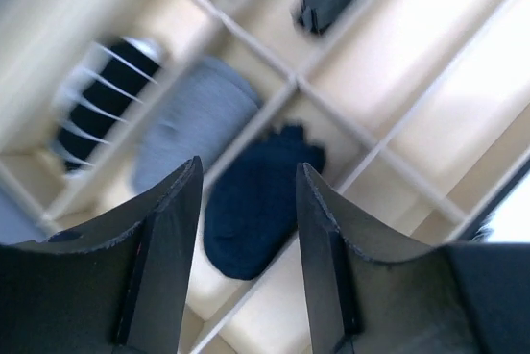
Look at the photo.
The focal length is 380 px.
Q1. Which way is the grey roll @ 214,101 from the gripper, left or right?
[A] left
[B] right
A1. [A]

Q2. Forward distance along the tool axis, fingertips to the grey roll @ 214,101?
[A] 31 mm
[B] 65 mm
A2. [B]

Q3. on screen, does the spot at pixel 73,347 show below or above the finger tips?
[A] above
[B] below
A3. [B]

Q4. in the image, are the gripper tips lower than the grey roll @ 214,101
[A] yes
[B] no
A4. [A]

